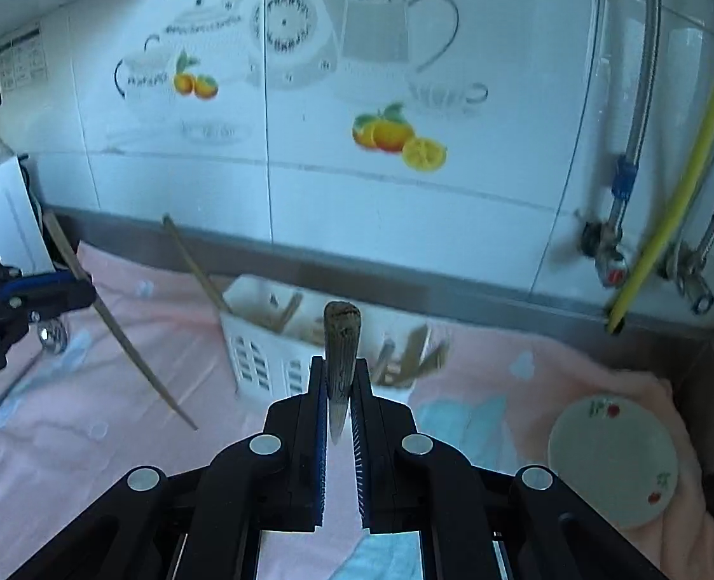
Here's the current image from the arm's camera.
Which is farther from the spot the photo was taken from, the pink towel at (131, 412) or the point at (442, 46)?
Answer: In terms of distance to the camera, between the pink towel at (131, 412) and the point at (442, 46) the larger belongs to the pink towel at (131, 412).
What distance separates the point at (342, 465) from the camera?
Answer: The image puts the point at (342, 465) at a depth of 37.9 cm.
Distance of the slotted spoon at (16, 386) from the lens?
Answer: The slotted spoon at (16, 386) sits 37.6 cm from the camera.
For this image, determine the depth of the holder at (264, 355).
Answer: In camera coordinates, the holder at (264, 355) has a depth of 35.5 cm.
